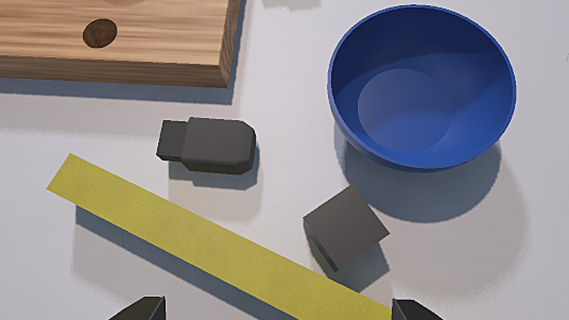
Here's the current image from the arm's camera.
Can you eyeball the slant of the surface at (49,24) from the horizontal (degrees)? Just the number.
0
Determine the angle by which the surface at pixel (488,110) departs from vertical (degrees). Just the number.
28
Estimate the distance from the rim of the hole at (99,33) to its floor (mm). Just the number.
16
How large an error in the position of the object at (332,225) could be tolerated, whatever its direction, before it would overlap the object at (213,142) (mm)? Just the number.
40
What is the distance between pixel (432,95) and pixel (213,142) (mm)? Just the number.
120
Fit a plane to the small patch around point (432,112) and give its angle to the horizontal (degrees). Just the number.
0
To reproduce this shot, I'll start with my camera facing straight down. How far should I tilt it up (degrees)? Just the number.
19
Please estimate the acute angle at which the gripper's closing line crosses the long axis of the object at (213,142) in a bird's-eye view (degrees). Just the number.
5
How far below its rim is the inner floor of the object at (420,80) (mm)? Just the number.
29
